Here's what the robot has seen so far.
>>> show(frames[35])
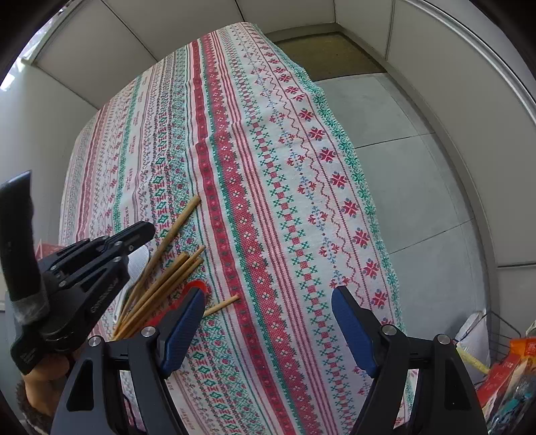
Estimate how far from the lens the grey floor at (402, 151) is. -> ~18.8 in
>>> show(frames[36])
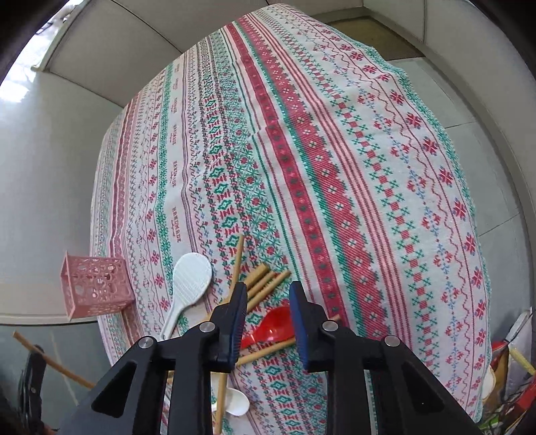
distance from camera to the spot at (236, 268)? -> ~7.0 in
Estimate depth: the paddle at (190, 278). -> ~7.5 in
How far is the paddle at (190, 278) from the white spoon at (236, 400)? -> ~5.7 in
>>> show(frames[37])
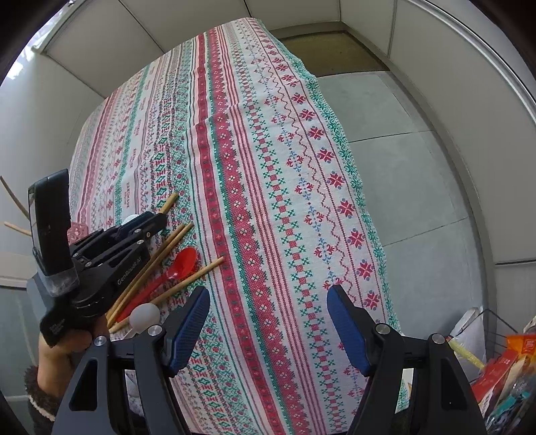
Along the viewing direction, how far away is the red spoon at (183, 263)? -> ~8.0 in
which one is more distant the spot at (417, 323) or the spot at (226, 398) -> the spot at (417, 323)
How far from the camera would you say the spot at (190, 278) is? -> ~7.7 in
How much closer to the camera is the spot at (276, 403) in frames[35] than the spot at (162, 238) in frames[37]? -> 2.2 in
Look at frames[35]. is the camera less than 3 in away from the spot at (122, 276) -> nope
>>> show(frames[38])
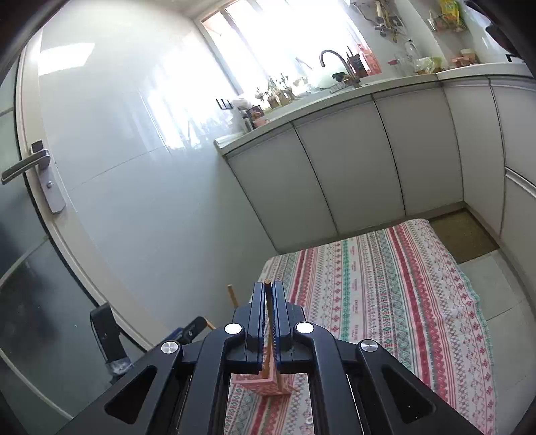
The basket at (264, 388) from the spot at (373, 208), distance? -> ~38.2 in
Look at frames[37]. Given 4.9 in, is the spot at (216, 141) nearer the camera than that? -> nope
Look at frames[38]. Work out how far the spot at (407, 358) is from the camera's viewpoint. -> ~10.4 in
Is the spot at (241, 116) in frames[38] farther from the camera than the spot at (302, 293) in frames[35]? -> yep
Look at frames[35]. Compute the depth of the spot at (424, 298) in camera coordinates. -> ~16.3 in
